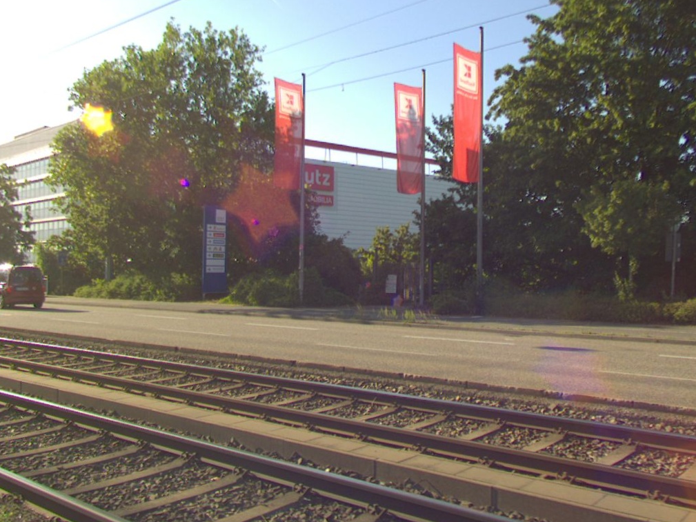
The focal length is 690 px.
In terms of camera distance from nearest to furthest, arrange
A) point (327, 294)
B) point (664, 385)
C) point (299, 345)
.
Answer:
1. point (664, 385)
2. point (299, 345)
3. point (327, 294)

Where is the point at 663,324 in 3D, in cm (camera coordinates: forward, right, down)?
(1967, 886, 172)

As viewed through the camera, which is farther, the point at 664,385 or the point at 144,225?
the point at 144,225

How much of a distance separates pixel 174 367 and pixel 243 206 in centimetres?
2951

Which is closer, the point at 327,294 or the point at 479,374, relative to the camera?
the point at 479,374

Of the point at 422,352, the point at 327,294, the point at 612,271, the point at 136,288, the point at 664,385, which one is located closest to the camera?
the point at 664,385

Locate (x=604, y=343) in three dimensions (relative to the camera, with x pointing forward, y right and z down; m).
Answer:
(17.40, 6.39, 1.98)

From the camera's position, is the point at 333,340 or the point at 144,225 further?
the point at 144,225

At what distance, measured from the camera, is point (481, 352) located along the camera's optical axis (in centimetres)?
1436

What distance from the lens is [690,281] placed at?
24745mm

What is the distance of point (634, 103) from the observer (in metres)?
24.7

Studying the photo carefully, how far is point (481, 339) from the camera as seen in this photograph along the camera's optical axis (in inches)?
718

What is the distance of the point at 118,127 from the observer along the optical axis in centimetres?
3279

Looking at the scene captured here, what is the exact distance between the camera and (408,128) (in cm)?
2891

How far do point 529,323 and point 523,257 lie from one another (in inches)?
216

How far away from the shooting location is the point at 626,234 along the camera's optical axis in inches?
791

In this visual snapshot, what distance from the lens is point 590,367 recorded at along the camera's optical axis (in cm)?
1196

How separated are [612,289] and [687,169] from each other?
15.9 ft

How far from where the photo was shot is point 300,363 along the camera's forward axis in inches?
467

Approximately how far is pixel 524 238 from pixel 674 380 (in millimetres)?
17157

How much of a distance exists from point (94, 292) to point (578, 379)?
36264 mm

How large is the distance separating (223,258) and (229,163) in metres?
4.81

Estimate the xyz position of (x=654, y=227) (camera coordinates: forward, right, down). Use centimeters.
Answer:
(2043, 897, -96)
